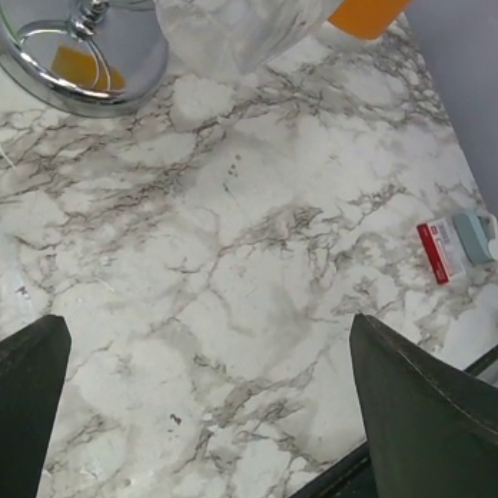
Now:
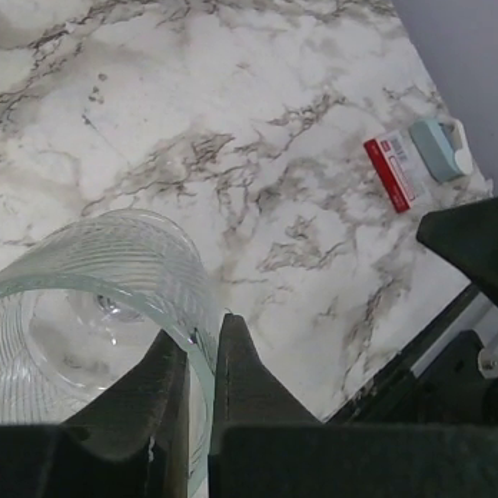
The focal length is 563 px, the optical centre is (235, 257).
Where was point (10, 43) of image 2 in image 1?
[182, 128]
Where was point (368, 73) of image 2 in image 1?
[425, 170]
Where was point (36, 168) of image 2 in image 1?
[192, 218]
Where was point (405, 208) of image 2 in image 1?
[445, 281]
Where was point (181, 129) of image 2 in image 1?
[286, 201]
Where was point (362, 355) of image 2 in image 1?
hidden
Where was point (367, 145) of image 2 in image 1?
[419, 227]
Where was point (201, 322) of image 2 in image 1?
moved
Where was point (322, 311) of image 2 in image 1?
hidden
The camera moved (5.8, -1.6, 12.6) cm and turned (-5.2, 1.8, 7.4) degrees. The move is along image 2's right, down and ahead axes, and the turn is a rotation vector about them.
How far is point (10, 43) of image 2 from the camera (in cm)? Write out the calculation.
In image 1: (182, 128)
Lens distortion: small
With the camera's turn undone = (182, 128) rotated by (5.2, -1.8, -7.4) degrees = (143, 82)
Disparity in x = 143 - 10 = 133 px
Pixels from centre = 143 - 235 = -92 px
Depth = (focal length · move right - pixels from centre · move ahead) / disparity = (563 · 5.8 - (-92) · 12.6) / 133 = (3265.4 - (-1159.2)) / 133 = 4424.6 / 133 = 33.3 cm
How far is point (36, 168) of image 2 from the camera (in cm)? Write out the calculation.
In image 1: (192, 218)
Lens distortion: small
With the camera's turn undone = (192, 218) rotated by (5.2, -1.8, -7.4) degrees = (166, 173)
Disparity in x = 166 - 36 = 130 px
Pixels from centre = 166 - 235 = -69 px
Depth = (focal length · move right - pixels from centre · move ahead) / disparity = (563 · 5.8 - (-69) · 12.6) / 130 = (3265.4 - (-869.4)) / 130 = 4134.8 / 130 = 31.8 cm
